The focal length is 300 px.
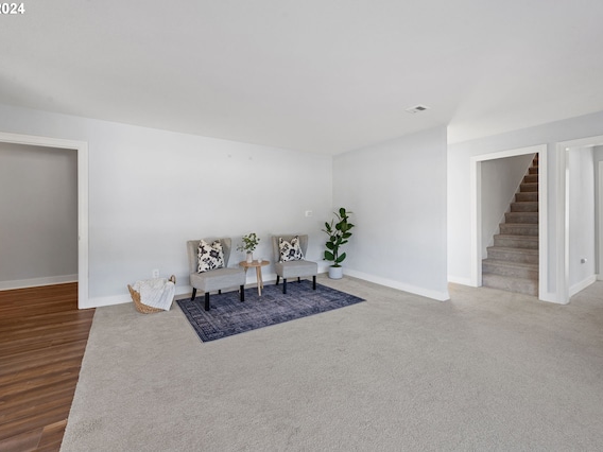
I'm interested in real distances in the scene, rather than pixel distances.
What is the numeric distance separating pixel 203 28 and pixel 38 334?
11.0 feet

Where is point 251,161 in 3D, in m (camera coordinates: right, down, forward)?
(-0.86, -1.11, 5.22)

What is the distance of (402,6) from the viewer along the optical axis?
5.66ft

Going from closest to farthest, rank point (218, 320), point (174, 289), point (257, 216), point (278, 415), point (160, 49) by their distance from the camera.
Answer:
point (278, 415) < point (160, 49) < point (218, 320) < point (174, 289) < point (257, 216)

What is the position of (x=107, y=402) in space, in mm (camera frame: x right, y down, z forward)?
(-1260, 1156, 2014)

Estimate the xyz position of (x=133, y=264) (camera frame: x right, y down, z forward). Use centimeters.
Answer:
(-231, 54, 424)

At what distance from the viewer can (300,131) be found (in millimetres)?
4358

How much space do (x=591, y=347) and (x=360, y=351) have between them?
211 cm

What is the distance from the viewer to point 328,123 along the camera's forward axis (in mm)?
3986

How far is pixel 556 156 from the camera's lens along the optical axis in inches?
148

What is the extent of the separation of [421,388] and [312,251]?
402 centimetres

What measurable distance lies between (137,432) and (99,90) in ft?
9.88

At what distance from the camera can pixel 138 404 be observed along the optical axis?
198 cm

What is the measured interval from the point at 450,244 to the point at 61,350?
5.36 metres

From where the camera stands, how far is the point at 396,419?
175 cm

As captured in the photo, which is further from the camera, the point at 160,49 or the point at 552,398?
the point at 160,49

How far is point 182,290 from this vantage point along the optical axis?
4.59m

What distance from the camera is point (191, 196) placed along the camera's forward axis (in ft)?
15.3

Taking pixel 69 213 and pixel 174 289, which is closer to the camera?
pixel 174 289

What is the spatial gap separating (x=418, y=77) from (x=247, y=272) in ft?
12.6

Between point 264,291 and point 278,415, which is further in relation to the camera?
point 264,291

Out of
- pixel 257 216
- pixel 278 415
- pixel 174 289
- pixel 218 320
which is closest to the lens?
pixel 278 415

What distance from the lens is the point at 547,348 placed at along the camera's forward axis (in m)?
2.58
